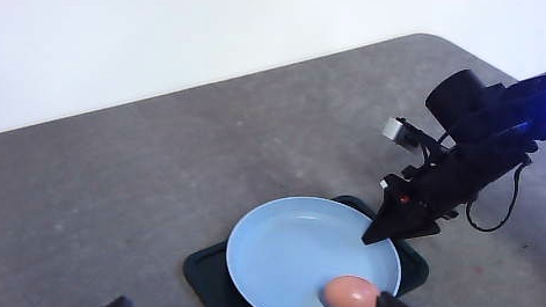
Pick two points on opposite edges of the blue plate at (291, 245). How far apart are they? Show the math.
Physical size ≈ 20.8 cm
Edge pixels: (227, 243), (398, 285)
Size in the image = sqrt((398 - 227)^2 + (285 - 243)^2) = 176 px
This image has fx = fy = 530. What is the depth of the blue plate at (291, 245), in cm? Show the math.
Depth = focal length * physical size / size in the image = 530 * 20.8 / 176 = 62.6 cm
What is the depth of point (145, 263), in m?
0.63
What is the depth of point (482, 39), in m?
1.34
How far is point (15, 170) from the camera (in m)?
0.74
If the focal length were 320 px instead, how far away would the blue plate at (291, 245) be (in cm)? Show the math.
Depth = focal length * physical size / size in the image = 320 * 20.8 / 176 = 37.8 cm
